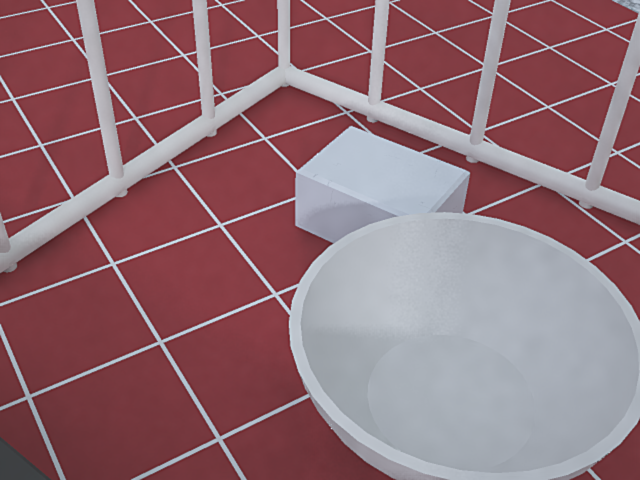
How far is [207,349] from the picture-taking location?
0.779 feet

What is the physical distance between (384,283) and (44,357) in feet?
0.342

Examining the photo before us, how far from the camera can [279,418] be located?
21.9 cm

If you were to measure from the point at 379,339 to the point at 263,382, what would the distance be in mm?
37

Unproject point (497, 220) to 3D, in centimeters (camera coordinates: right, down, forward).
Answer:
(5.3, -0.6, 23.3)

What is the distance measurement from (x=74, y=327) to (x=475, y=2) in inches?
11.39

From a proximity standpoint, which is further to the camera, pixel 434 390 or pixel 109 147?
pixel 109 147

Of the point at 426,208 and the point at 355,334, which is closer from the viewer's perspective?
the point at 355,334

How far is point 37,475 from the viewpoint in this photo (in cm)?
15.4

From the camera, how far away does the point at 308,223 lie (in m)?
0.275

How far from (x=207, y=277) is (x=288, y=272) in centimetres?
2.7

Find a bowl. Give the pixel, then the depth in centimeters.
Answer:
[466, 350], 23.4 centimeters

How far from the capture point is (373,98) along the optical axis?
32.6 cm

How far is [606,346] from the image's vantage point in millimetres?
210

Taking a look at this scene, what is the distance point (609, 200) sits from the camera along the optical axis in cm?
28.5

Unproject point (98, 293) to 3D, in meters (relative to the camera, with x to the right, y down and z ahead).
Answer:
(-0.072, 0.017, 0.254)

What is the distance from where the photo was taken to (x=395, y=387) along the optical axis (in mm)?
223
